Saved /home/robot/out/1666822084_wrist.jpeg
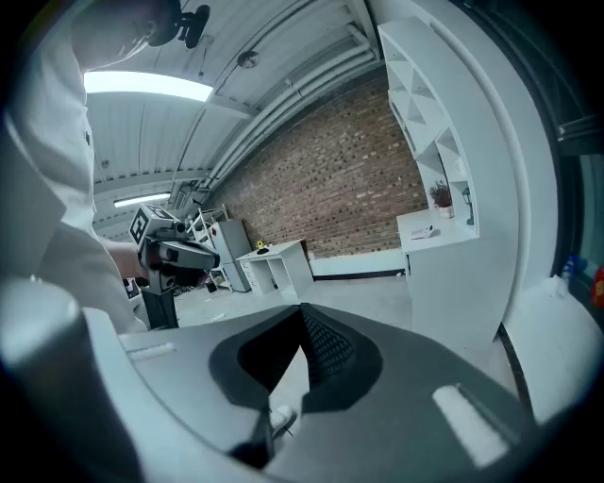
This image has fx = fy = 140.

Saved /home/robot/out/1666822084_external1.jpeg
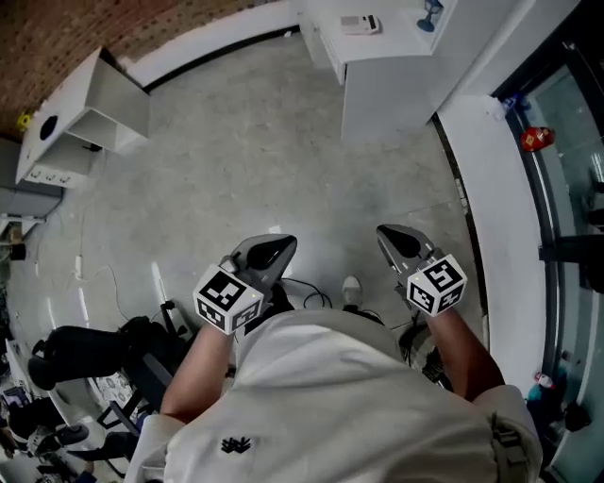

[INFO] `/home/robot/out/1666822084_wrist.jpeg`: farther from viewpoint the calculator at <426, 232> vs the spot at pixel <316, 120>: spot at pixel <316, 120>
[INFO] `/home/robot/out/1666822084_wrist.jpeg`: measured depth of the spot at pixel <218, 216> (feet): 11.1
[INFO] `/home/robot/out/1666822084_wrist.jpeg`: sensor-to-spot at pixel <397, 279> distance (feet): 5.1
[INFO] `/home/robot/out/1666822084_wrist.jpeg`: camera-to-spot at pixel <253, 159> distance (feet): 7.9
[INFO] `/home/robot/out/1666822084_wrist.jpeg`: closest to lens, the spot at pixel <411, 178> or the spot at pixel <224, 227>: spot at pixel <411, 178>
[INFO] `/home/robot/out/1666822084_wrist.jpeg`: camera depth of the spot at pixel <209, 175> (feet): 8.8
